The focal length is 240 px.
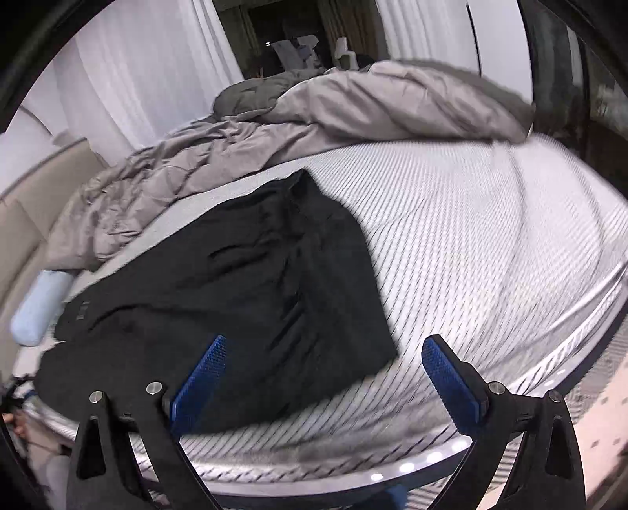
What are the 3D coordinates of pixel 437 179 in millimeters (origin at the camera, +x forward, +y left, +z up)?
(335, -190, 139)

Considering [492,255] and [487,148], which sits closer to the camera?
[492,255]

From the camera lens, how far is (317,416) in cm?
15.4

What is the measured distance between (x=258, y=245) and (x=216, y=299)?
0.085m

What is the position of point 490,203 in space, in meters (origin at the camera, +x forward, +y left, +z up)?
(0.258, -0.233, 0.085)

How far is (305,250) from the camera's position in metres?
0.255

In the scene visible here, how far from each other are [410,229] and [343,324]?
0.511 ft

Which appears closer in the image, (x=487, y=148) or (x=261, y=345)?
(x=261, y=345)

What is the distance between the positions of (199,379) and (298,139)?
629mm

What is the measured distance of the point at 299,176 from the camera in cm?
37.6

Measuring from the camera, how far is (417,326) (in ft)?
0.590

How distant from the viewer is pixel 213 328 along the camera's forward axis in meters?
0.207

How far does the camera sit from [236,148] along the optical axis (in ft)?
2.083

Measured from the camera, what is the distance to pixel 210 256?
0.310 metres

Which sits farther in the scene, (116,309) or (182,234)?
(182,234)

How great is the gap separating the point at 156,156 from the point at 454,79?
1.020 meters

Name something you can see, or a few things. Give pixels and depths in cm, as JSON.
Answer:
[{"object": "mattress", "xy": [471, 243], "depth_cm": 22.3}]

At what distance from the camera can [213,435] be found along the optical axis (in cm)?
15.1
